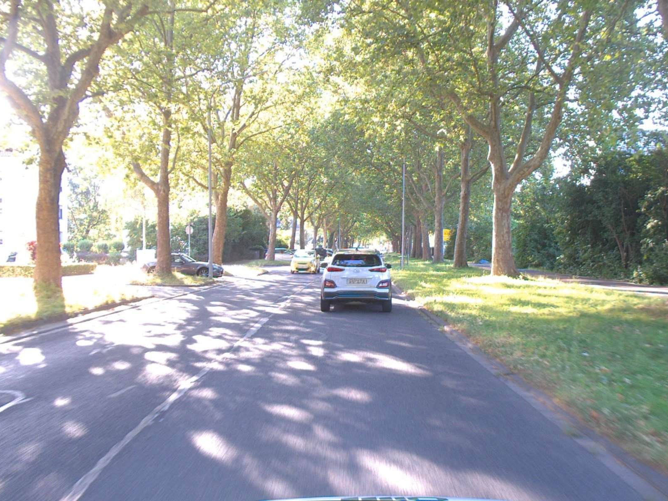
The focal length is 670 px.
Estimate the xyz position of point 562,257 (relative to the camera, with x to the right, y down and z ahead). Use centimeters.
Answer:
(1253, 37, 3657)

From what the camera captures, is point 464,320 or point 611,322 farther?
point 464,320

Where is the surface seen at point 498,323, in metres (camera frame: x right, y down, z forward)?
(2.98, 1.26, 12.10)

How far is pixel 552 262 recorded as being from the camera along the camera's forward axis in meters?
43.7

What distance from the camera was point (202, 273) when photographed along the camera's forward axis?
3237 centimetres

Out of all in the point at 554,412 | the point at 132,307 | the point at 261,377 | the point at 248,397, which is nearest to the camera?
the point at 554,412

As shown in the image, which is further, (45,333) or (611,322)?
(45,333)

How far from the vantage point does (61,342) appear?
1111 centimetres

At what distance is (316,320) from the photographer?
14.8 metres

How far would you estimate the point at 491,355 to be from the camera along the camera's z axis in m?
9.73

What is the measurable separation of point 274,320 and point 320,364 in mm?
5911

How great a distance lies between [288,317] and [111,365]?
21.7 feet

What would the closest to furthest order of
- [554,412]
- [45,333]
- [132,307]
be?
[554,412] < [45,333] < [132,307]

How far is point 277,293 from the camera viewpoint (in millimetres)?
23658

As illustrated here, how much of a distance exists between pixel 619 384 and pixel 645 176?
24.1 meters

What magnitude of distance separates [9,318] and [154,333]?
300 cm

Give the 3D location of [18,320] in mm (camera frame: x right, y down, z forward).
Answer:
(-5890, 1255, 12853)

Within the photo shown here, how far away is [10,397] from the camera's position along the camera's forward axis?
7098mm

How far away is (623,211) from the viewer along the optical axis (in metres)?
30.2

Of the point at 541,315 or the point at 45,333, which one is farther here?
the point at 541,315

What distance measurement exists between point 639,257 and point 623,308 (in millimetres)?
18305

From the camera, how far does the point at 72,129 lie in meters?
17.8

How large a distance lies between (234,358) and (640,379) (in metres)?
5.31
